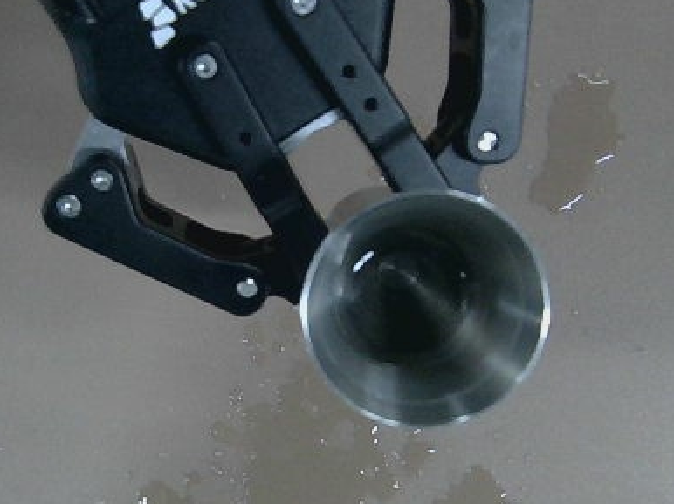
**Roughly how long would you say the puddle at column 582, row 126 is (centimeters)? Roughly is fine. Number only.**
6

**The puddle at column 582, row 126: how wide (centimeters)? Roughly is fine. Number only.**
3

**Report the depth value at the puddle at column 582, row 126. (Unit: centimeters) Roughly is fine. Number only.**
36

